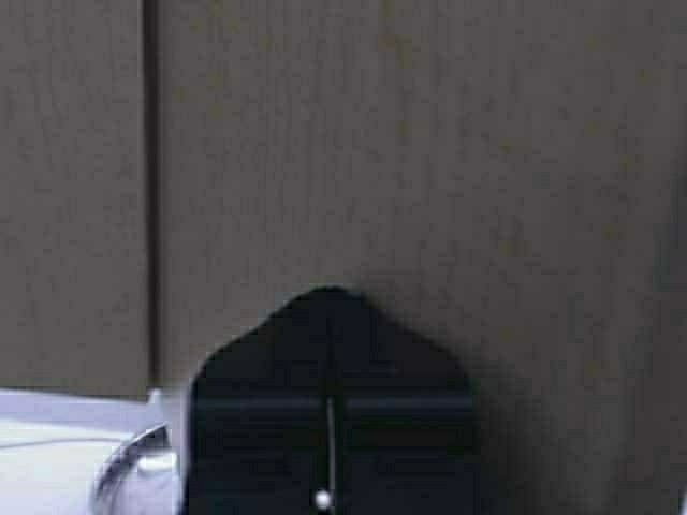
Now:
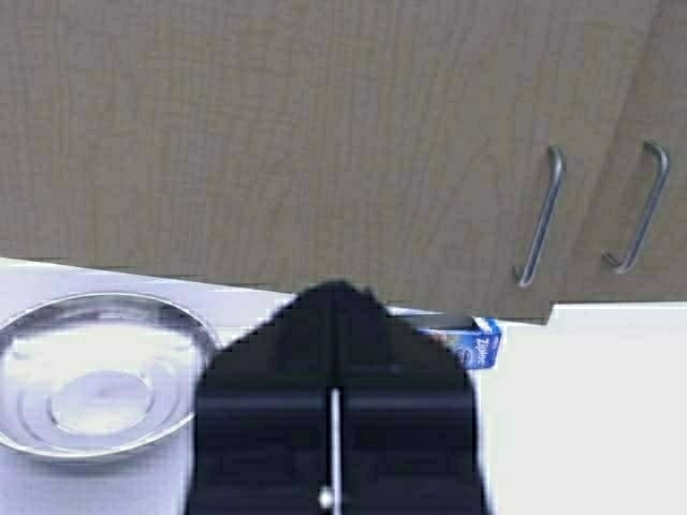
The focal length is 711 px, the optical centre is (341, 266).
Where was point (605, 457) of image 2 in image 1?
out of view
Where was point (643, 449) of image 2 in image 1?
out of view
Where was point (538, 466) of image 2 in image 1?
out of view
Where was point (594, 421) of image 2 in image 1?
out of view
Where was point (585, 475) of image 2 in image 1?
out of view
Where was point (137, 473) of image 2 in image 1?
out of view
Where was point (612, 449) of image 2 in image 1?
out of view
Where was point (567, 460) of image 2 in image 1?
out of view
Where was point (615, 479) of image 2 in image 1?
out of view
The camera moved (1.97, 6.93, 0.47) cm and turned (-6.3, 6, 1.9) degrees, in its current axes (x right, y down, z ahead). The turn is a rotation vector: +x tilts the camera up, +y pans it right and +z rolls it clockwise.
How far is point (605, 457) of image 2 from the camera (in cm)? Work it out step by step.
Same point in image 1: out of view, so can't triangulate
Depth ≈ 86.8 cm
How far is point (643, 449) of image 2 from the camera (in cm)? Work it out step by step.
Same point in image 1: out of view, so can't triangulate
Depth ≈ 89.0 cm
